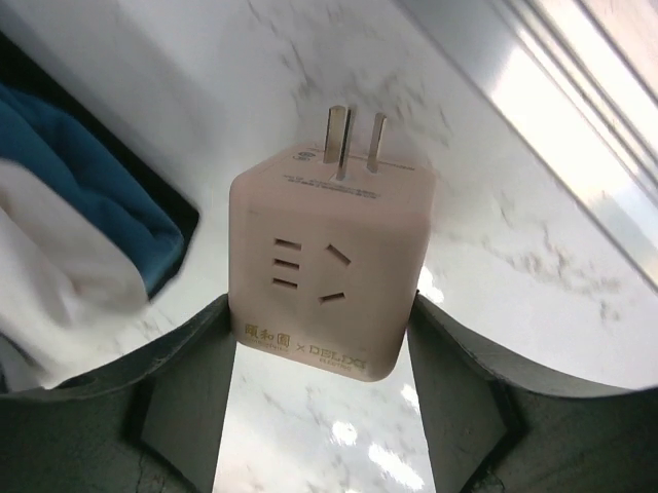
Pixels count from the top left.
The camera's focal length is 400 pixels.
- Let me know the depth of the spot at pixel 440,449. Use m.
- It's 0.106 metres away.
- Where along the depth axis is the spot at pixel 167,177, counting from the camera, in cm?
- Somewhere near 17.7 centimetres.
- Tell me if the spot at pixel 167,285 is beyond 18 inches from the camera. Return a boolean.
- False
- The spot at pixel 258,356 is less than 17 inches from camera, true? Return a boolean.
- True
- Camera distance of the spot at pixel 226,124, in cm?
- Roughly 15.8 centimetres.
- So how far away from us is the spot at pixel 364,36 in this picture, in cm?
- Around 13.1 centimetres.
